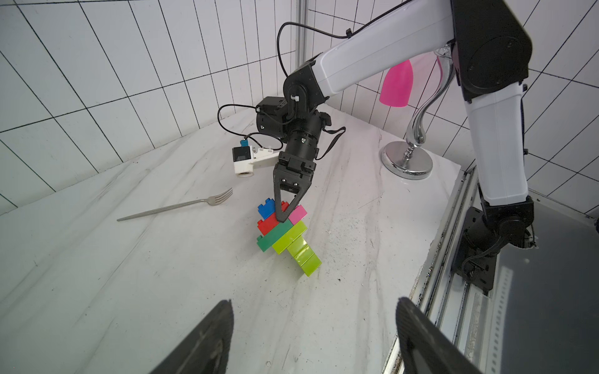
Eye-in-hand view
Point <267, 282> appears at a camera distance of 0.360 m.
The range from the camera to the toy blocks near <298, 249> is 0.364 m.
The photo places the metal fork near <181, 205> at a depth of 0.436 m.
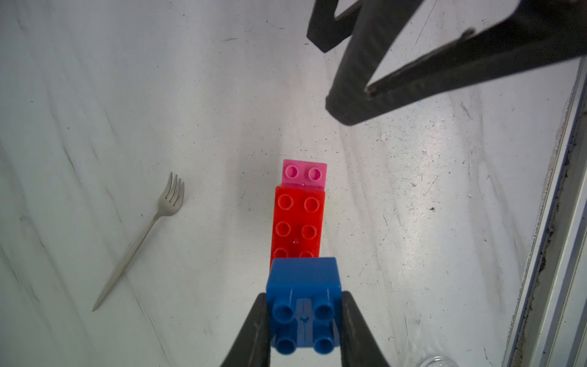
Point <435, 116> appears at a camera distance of 0.221 m.
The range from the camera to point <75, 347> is 0.266 m.
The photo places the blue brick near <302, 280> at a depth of 0.083 m.
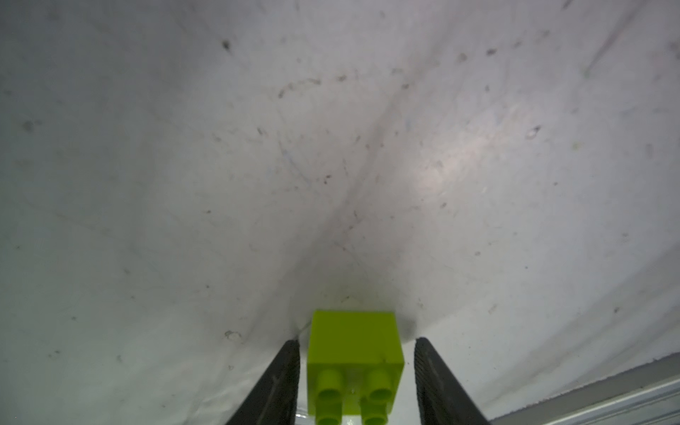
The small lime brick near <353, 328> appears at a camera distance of 0.082 m.
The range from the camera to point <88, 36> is 0.046 m.
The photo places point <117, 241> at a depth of 0.068 m.
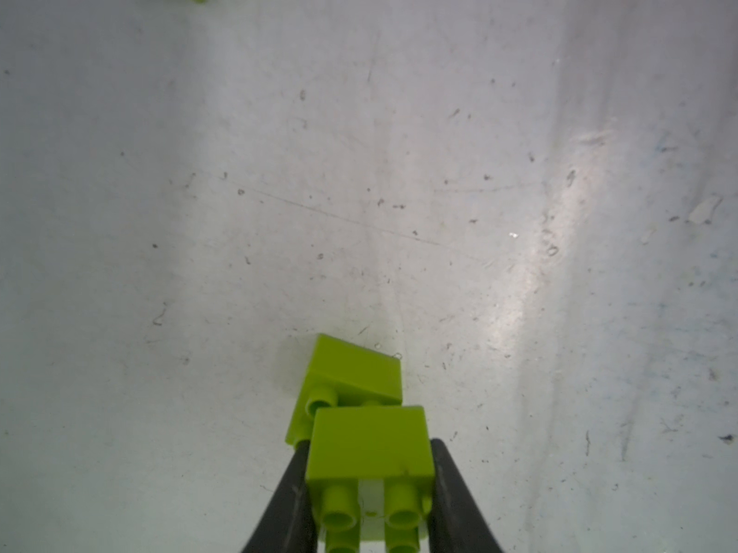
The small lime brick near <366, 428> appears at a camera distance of 0.080 m.
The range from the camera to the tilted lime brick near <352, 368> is 0.096 m.
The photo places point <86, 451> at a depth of 0.127 m.
